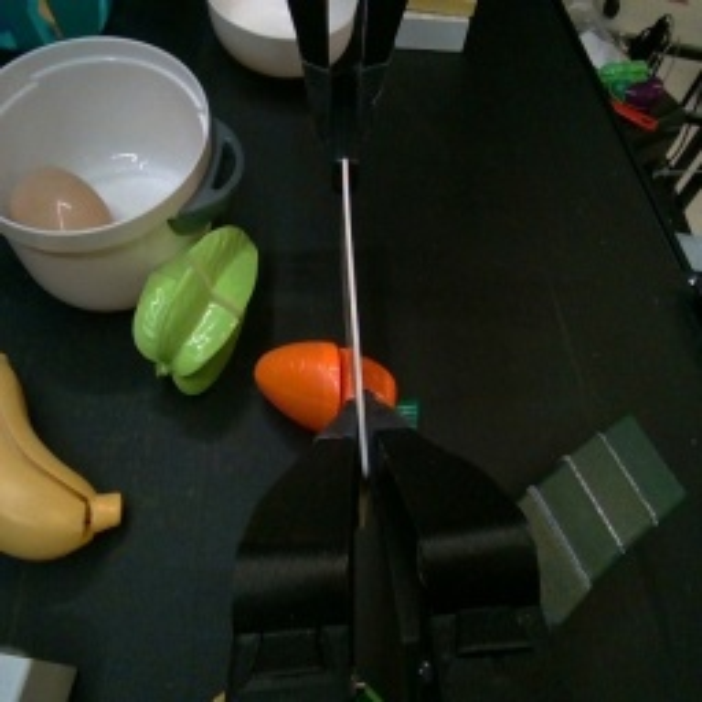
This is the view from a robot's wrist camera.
Prompt: Estimate the camera's range to the green star fruit. Not visible? Then just say 'missing'.
Response: 198 mm

Prompt: Tell me the distance between the camera and the spot at pixel (423, 327).
Response: 266 mm

Prompt: how far is it the white bowl @ (261, 45) to the spot at pixel (190, 34)
Not visible? Then just say 'missing'.
Response: 89 mm

Prompt: Let me know whether the banana is farther from the camera than 100 mm. Yes or no? Not visible? Then just say 'missing'.
Response: yes

